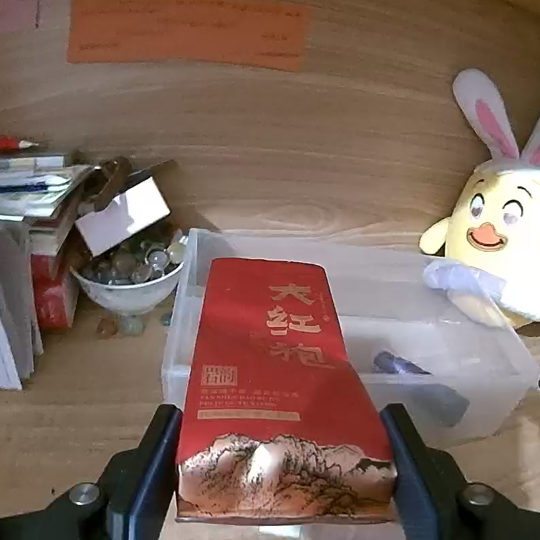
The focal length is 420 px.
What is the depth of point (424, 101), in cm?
38.2
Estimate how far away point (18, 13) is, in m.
0.232
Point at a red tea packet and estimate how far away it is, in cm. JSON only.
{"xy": [284, 437], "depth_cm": 9.6}
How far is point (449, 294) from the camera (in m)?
0.396
